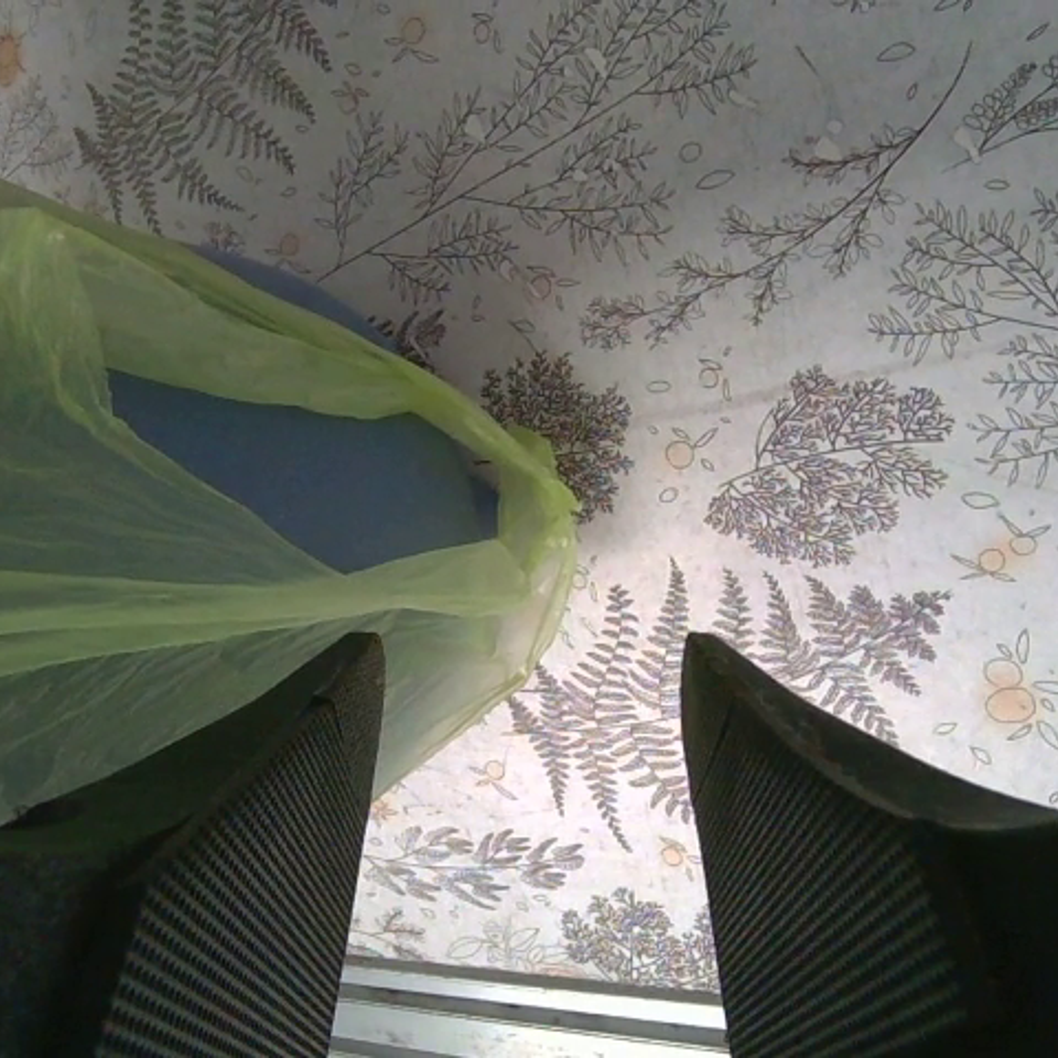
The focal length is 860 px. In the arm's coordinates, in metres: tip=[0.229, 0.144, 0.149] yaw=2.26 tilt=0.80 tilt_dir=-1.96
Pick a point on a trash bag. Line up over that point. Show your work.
Trash bag: at (47, 605)
Going straight down, the gripper lands at: (725, 519)
Offset right in the image ≈ -0.042 m
Offset up in the image ≈ 0.018 m, ignoring height (the point only appears below the landing spot because of the viewpoint)
Image right, in the arm's axes = (cos(yaw), sin(yaw)) = (cos(2.26), sin(2.26)) = (-0.636, 0.772)
Image up, in the arm's axes = (-sin(yaw), cos(yaw)) = (-0.772, -0.636)
Move = offset right × image right + offset up × image up = -0.042 × (-0.636, 0.772) + 0.018 × (-0.772, -0.636) = (0.013, -0.044) m
New position = tip + move = (0.229, 0.144) + (0.013, -0.044) = (0.242, 0.100) m
Length of the move = √(0.013² + (-0.044)²) = 0.046 m
Lined up before moving (within 0.02 m)? 0.046 ≥ 0.02, so no
